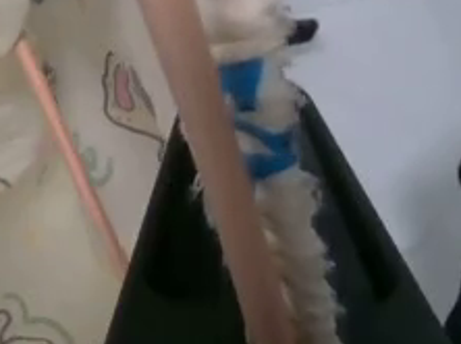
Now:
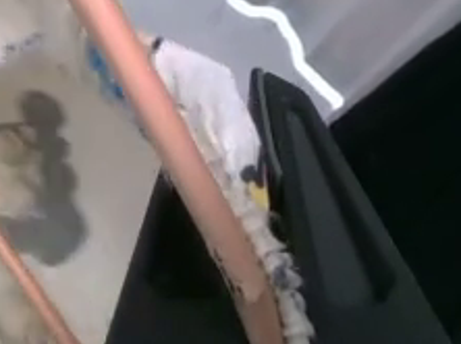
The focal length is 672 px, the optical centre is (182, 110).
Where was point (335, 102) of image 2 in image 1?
out of view
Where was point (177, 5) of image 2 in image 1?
out of view
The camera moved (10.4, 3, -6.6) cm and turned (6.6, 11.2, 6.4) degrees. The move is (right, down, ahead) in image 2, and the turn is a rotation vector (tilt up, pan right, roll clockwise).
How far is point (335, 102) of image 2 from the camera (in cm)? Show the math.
Same point in image 1: out of view, so can't triangulate
Estimated depth ≈ 168.1 cm
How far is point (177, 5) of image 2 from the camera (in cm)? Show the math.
Same point in image 1: out of view, so can't triangulate
Estimated depth ≈ 168.4 cm
